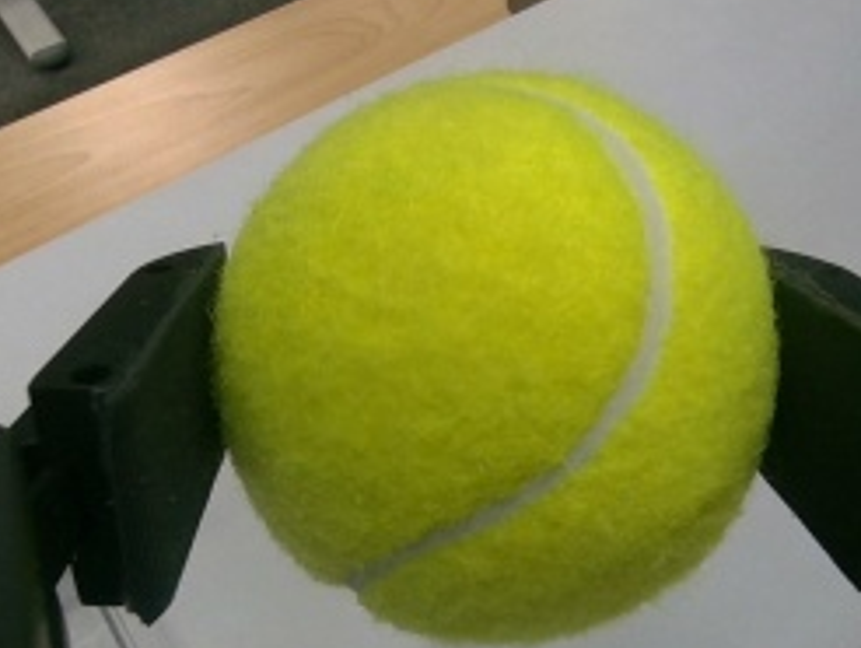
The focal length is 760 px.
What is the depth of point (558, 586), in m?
0.082
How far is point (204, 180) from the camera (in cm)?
32.5
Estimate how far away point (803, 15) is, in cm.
39.6
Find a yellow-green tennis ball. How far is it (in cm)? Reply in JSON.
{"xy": [498, 313], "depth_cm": 7.7}
